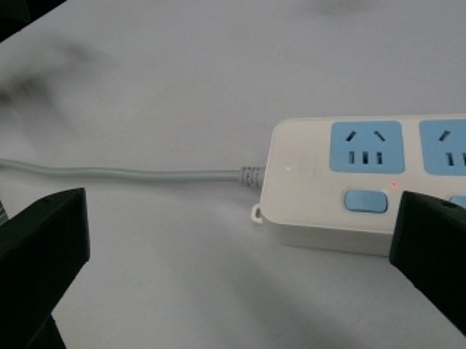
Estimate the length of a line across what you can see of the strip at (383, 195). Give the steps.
Actual size ≈ 7.2 cm
Edges: (381, 117), (385, 255)
Size in pixels = √((385 - 381)² + (255 - 117)²) = 138 px
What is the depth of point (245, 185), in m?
0.208
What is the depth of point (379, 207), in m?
0.144
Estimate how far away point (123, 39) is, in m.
0.375
